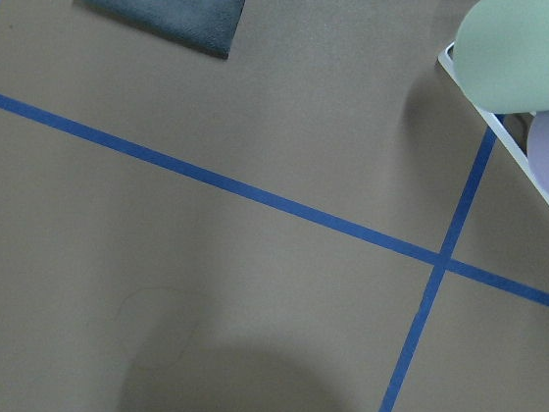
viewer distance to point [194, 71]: 34.7 centimetres
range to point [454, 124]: 35.7 centimetres
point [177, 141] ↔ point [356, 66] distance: 14.9 centimetres
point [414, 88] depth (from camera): 35.4 centimetres
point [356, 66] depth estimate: 35.2 centimetres
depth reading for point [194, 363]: 35.5 centimetres
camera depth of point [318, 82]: 35.1 centimetres
